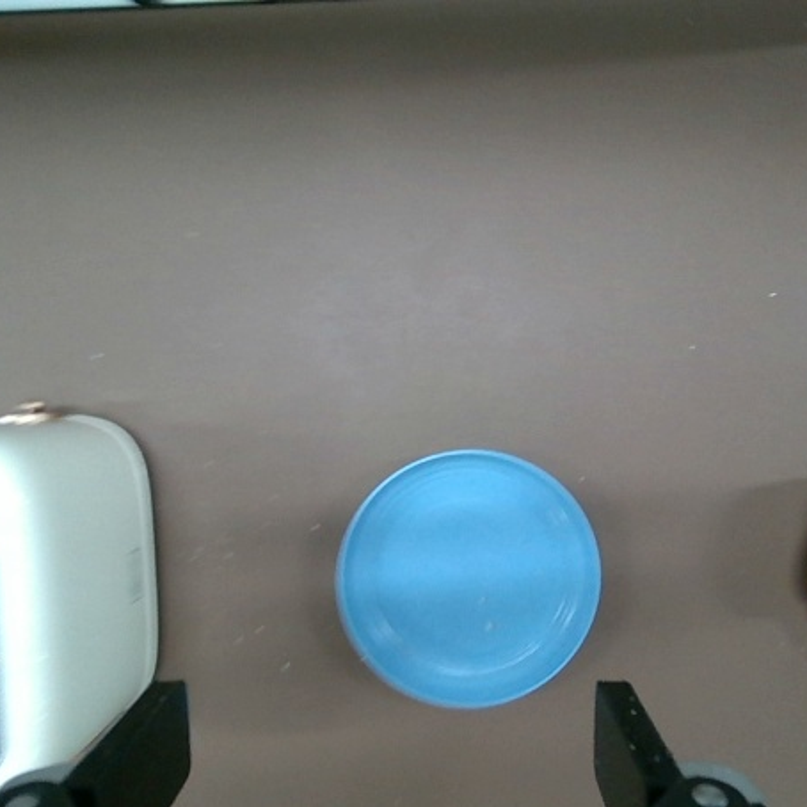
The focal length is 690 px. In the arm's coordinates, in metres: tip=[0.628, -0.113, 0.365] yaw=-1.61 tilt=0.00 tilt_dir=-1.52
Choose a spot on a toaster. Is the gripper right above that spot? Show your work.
Toaster: at (11, 626)
Where the gripper would land: (423, 473)
Gap right in the image ≈ -0.229 m
Gap up in the image ≈ -0.060 m
Image right, in the arm's axes = (cos(yaw), sin(yaw)) = (cos(-1.61), sin(-1.61)) = (-0.039, -0.999)
Image up, in the arm's axes = (-sin(yaw), cos(yaw)) = (0.999, -0.039)
Move = gap right * image right + gap up * image up = -0.229 * (-0.039, -0.999) + (-0.060) * (0.999, -0.039) = (-0.051, 0.231) m
Target = tip + move = (0.628, -0.113) + (-0.051, 0.231) = (0.577, 0.118) m
Distance to move = sqrt((-0.051)^2 + 0.231^2) = 0.237 m
Lined up (within 0.02 m)? 0.237 >= 0.02, so no
